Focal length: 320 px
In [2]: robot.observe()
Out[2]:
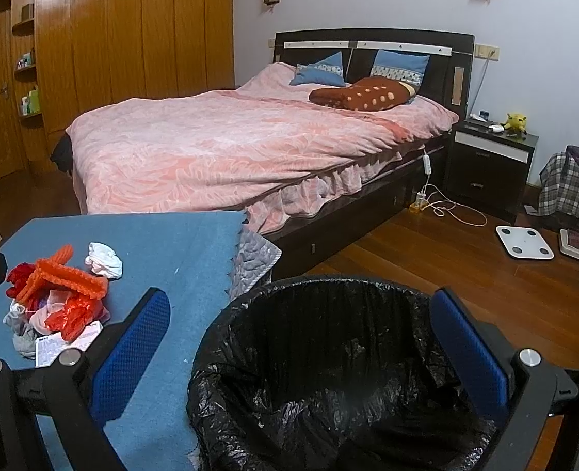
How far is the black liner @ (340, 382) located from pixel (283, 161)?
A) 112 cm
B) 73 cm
B) 73 cm
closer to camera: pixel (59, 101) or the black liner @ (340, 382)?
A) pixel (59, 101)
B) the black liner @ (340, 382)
B) the black liner @ (340, 382)
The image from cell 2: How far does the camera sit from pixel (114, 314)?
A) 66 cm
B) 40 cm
B) 40 cm
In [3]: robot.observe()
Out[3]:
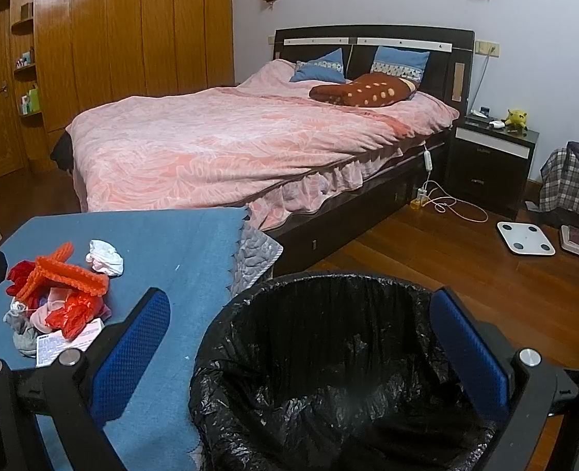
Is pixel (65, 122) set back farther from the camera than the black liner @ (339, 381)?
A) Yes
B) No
A) Yes
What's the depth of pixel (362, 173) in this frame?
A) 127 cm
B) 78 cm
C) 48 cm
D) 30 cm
A) 127 cm
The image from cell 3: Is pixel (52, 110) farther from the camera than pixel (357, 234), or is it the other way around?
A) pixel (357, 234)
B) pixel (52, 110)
B) pixel (52, 110)
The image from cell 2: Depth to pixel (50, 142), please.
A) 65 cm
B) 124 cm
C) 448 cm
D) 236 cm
D) 236 cm
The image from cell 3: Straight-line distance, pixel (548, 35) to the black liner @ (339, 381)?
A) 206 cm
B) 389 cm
A) 206 cm
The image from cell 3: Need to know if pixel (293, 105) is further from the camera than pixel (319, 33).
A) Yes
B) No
B) No
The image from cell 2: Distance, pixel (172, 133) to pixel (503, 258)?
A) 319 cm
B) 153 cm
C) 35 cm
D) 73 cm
B) 153 cm
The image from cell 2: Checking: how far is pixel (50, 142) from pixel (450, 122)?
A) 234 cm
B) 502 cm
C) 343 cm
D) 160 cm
C) 343 cm
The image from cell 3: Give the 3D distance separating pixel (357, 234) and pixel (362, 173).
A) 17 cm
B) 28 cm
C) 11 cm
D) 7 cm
B) 28 cm
